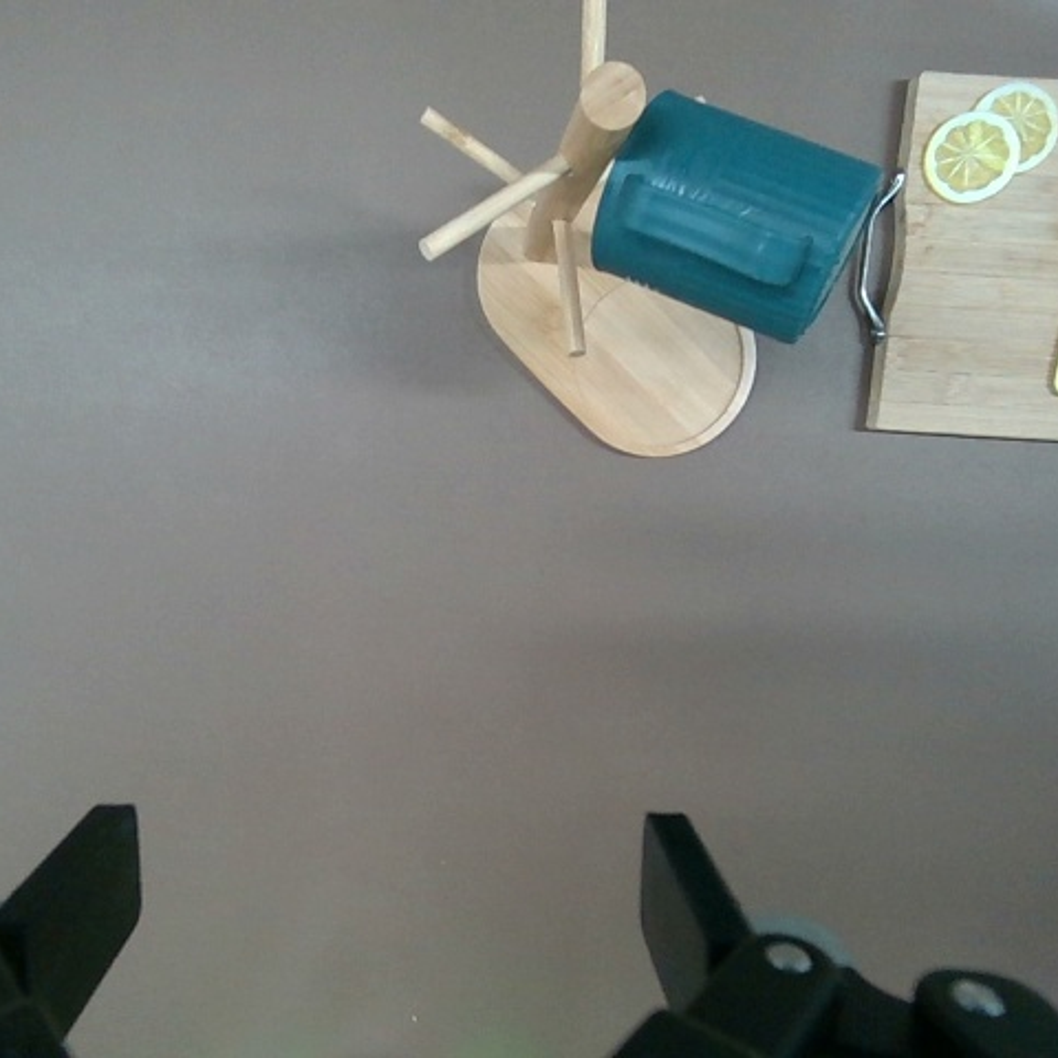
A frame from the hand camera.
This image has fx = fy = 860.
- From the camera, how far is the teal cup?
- 327 millimeters.
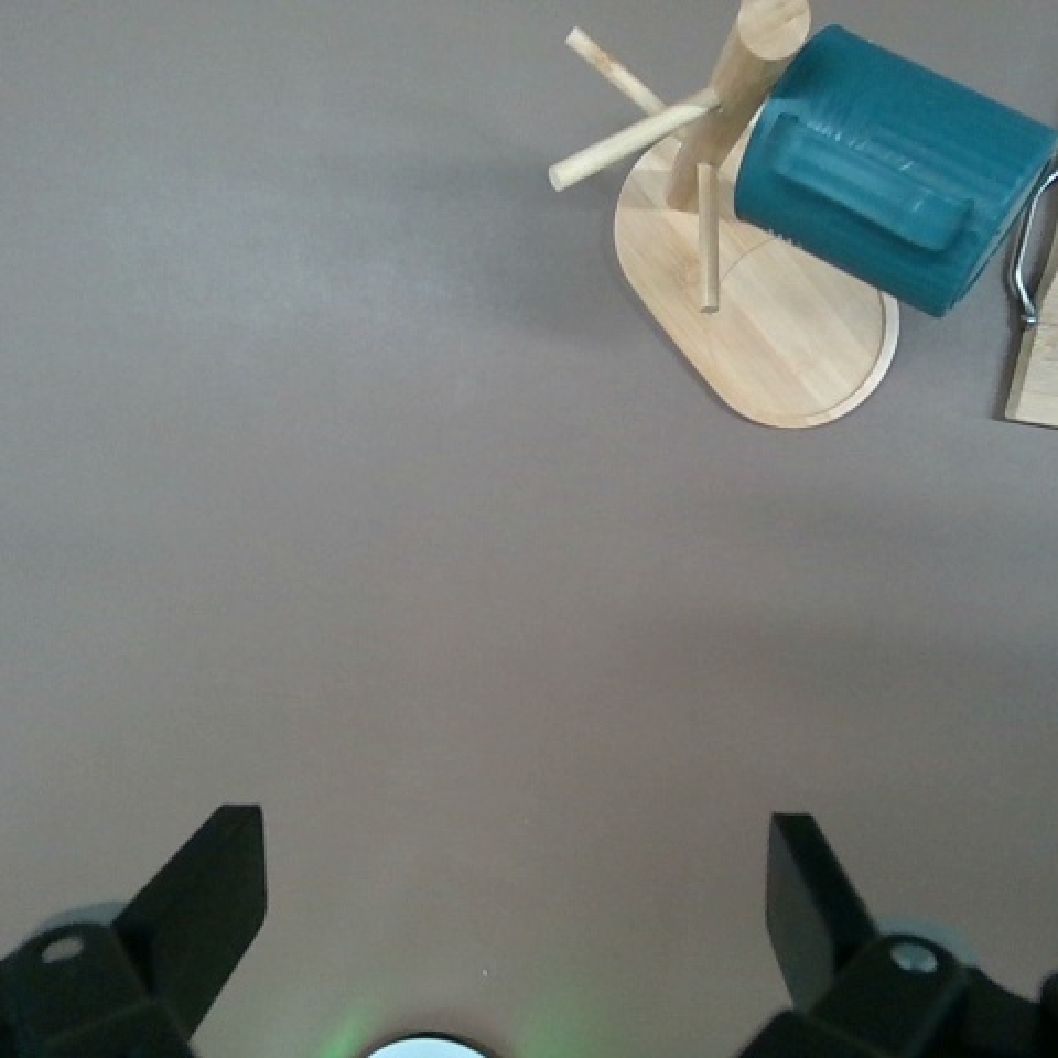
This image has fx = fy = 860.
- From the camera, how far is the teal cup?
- 299 millimeters.
